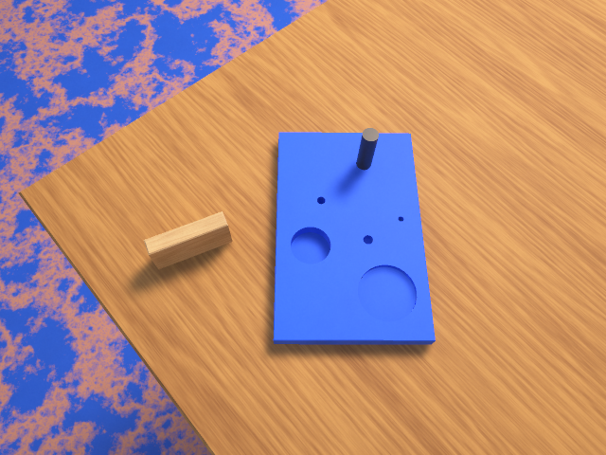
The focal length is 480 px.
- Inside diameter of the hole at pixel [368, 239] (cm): 0.7
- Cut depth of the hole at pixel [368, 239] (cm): 0.5
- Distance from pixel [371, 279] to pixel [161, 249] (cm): 14.9
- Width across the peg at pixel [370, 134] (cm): 1.2
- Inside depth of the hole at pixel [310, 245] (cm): 0.9
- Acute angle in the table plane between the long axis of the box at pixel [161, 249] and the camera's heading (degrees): 64
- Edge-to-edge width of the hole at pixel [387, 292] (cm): 4.2
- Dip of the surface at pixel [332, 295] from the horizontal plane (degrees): 0
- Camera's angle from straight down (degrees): 26
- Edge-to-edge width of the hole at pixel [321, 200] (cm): 0.6
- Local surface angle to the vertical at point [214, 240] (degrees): 0
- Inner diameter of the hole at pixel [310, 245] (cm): 3.0
